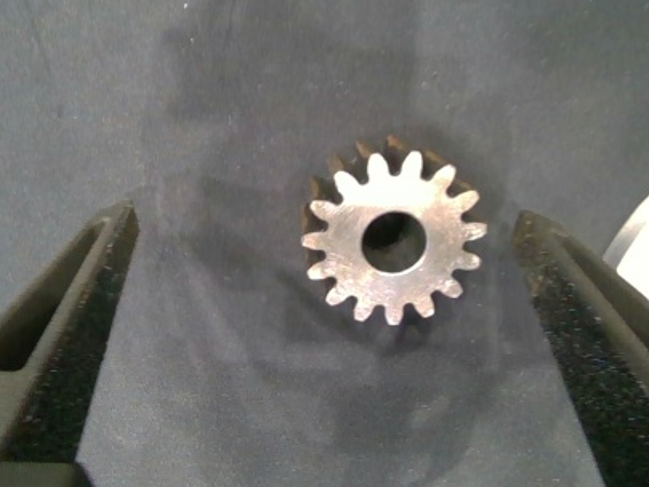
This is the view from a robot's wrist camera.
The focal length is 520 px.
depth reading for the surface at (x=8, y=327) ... 0.081 meters
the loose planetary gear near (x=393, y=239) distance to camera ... 0.131 meters
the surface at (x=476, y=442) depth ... 0.176 meters
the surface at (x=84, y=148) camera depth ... 0.132 meters
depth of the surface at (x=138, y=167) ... 0.135 meters
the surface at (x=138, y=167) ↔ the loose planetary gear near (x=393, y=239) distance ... 0.069 meters
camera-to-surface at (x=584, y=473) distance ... 0.183 meters
